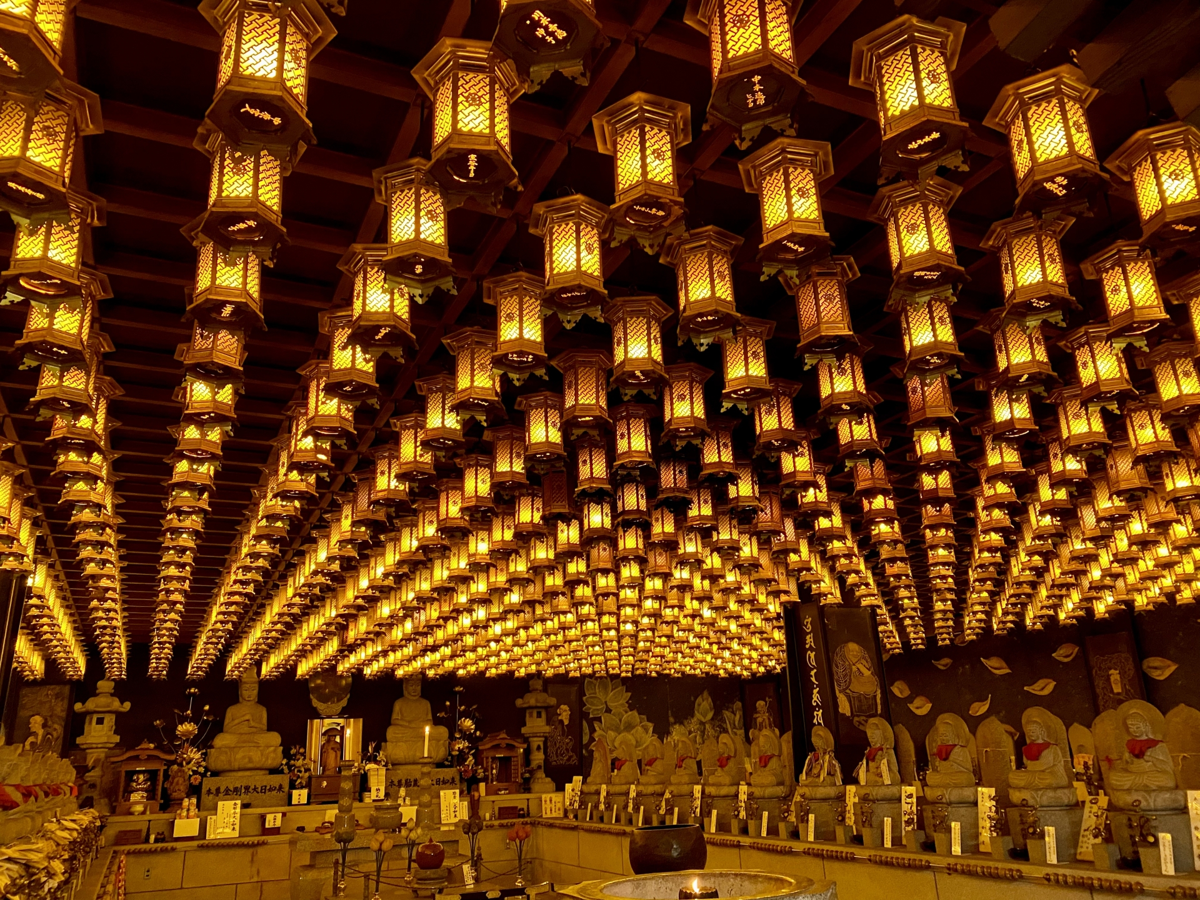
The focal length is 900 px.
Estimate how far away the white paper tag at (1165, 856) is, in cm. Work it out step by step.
Edge pixels: (1164, 832), (1168, 875)
Real span ≈ 30.8 cm
Span in the image = √((1168 - 1164)² + (875 - 832)²) = 43 px
Distance from the camera = focal length · real span / span in the image = 900 · 30.8 / 43 = 644.7 cm
